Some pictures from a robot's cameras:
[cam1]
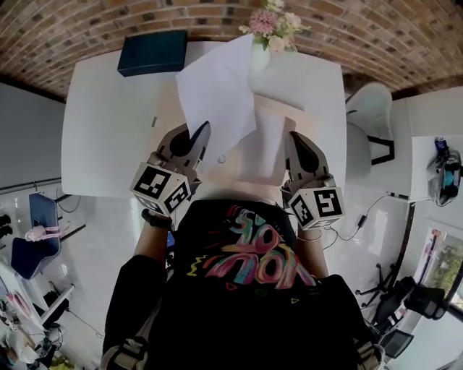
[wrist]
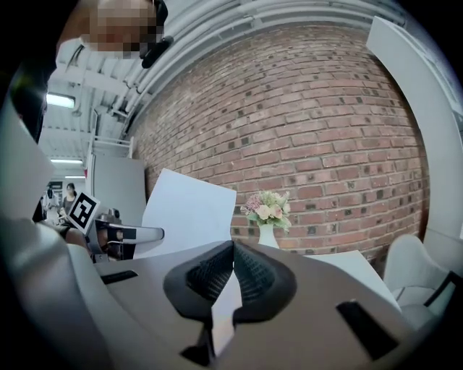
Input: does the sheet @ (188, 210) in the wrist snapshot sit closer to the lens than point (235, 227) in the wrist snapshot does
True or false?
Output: True
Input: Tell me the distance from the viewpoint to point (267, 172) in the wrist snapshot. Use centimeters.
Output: 51.4 centimetres
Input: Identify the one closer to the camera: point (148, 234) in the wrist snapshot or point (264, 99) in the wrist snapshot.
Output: Point (148, 234) in the wrist snapshot
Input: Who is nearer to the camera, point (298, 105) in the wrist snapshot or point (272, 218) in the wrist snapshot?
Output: Point (272, 218) in the wrist snapshot
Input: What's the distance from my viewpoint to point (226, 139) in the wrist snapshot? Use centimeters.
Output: 61.1 centimetres
